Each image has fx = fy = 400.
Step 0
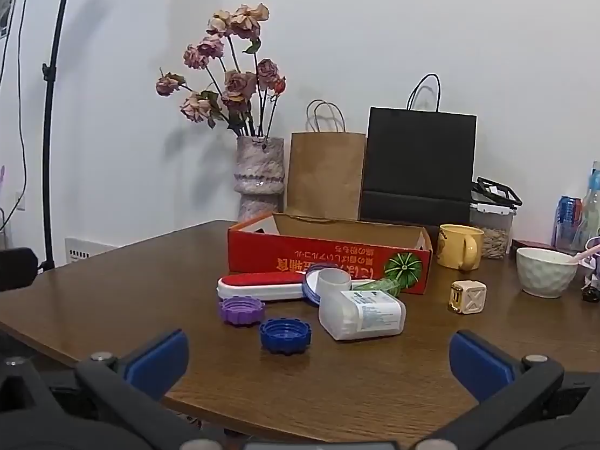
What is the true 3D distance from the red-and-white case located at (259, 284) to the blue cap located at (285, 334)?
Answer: Approx. 13.4 centimetres
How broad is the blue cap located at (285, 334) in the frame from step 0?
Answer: Approx. 5.3 centimetres
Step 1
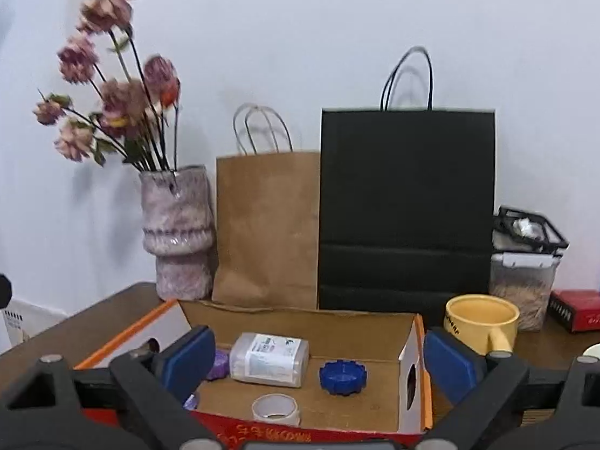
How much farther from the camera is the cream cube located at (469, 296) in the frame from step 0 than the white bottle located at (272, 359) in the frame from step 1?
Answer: 9.6 centimetres
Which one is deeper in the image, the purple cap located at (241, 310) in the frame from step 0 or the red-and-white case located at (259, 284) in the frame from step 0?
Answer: The red-and-white case
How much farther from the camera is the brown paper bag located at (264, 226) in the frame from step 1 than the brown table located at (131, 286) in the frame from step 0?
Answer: 11.5 centimetres
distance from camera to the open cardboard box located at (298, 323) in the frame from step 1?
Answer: Approx. 50.4 centimetres
